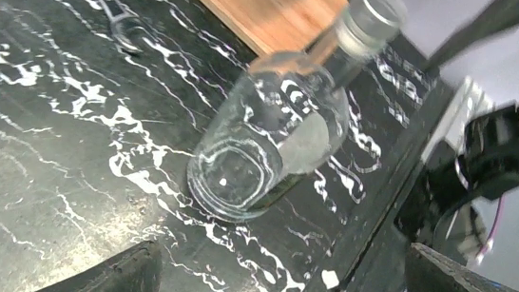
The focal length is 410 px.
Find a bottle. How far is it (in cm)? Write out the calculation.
Position in the image: (274, 135)
Edges: (249, 67), (346, 131)
Span in the image = sqrt((346 - 249)**2 + (131 - 67)**2) = 116 px
True span ~ 8.5 cm
Depth = focal length * true span / span in the image = 410 * 8.5 / 116 = 30.0 cm
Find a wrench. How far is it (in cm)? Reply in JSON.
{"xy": [125, 23], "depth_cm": 42.9}
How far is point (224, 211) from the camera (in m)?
0.375
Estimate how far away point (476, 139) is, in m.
0.474
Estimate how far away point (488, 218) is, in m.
0.604
